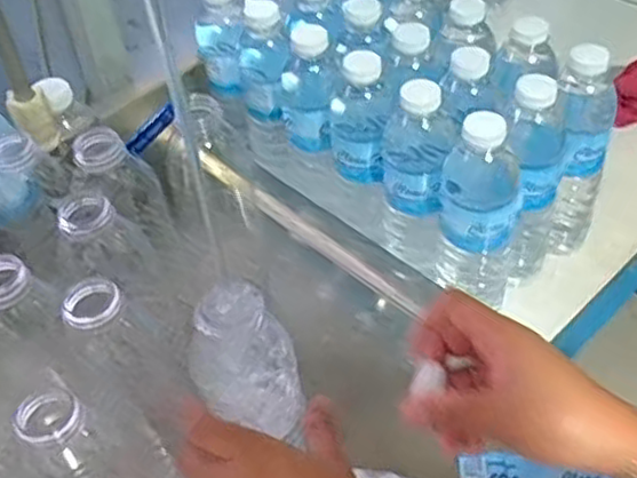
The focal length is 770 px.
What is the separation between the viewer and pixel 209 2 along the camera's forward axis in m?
0.72

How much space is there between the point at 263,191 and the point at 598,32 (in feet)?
1.88

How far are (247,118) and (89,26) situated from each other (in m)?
0.17

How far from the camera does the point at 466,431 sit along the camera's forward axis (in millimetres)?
399

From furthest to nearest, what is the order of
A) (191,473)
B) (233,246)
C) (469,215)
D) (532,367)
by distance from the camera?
(233,246) → (469,215) → (191,473) → (532,367)

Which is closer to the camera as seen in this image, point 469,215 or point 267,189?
point 469,215

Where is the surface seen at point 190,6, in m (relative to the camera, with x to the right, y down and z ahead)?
(-0.125, -0.227, 0.759)

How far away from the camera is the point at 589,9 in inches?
40.89

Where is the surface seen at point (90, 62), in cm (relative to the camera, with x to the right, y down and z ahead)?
(-20.8, -16.1, 71.6)

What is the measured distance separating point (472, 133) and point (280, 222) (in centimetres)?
24.7

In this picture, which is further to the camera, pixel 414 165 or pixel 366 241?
pixel 366 241

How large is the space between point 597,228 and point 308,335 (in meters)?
0.32

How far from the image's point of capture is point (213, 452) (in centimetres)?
43.4

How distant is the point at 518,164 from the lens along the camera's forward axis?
0.59 meters

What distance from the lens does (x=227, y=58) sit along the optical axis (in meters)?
0.75

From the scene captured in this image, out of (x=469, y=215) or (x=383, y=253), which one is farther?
(x=383, y=253)

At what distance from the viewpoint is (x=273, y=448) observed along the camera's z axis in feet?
1.40

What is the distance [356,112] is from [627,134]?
0.35m

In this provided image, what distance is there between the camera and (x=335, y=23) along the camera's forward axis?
28.94 inches

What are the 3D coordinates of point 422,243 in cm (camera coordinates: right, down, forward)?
(9.3, 0.4, 69.0)

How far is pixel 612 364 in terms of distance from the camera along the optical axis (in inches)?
61.47

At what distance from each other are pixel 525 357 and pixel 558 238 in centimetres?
34.3

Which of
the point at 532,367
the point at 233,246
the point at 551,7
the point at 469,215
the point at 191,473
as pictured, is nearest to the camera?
the point at 532,367
